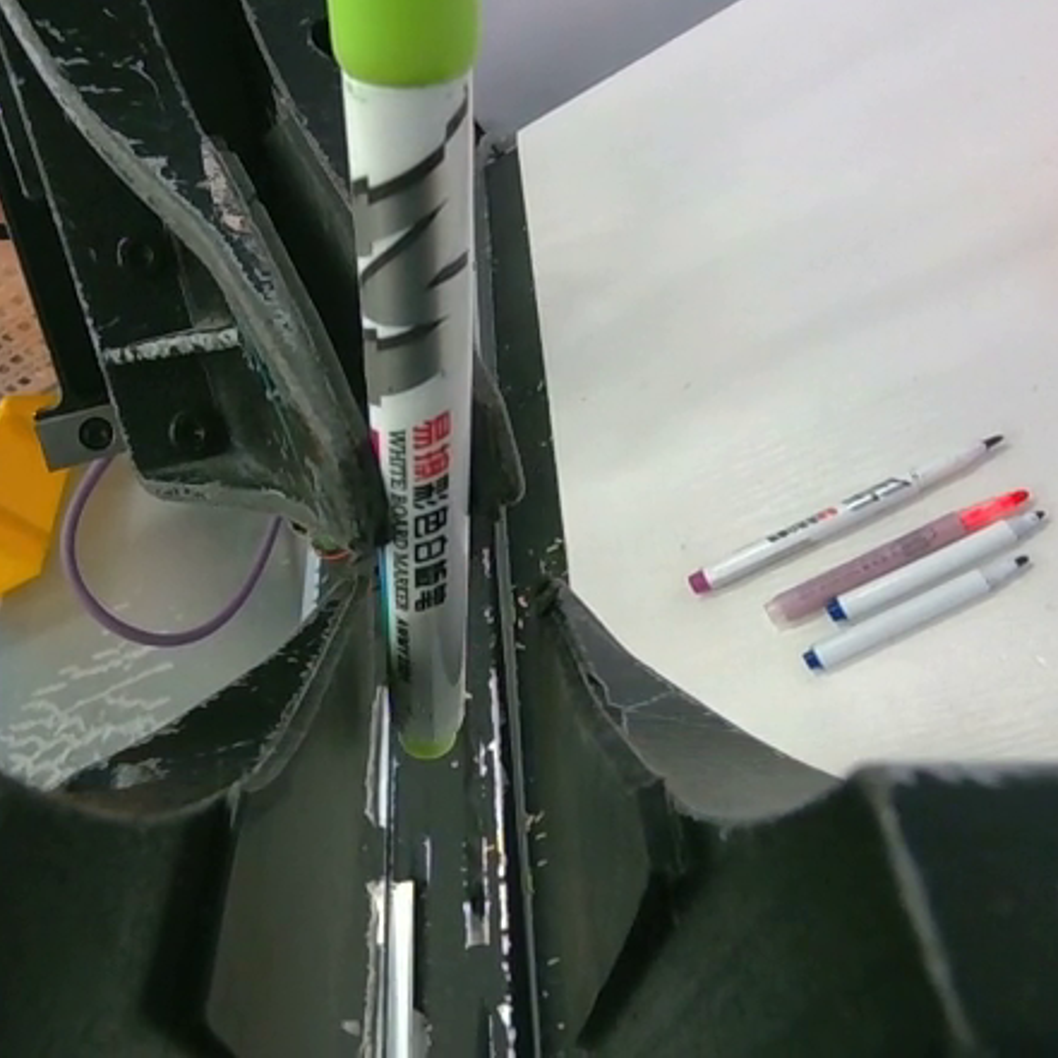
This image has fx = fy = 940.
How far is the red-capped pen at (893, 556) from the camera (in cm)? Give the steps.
Physical size ≈ 10.4 cm
Opposite edges: (772, 615), (1027, 492)
Size in pixels = √((1027 − 772)² + (615 − 492)²) = 283 px
Distance from the camera = focal length × physical size / size in pixels = 940 × 10.4 / 283 = 34.5 cm
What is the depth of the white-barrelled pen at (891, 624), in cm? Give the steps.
Physical size ≈ 8.7 cm
Opposite edges: (807, 665), (1027, 559)
Size in pixels = √((1027 − 807)² + (665 − 559)²) = 244 px
Distance from the camera = focal length × physical size / size in pixels = 940 × 8.7 / 244 = 33.5 cm
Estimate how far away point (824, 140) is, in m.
0.507
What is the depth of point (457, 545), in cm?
10.4
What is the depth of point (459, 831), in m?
0.416
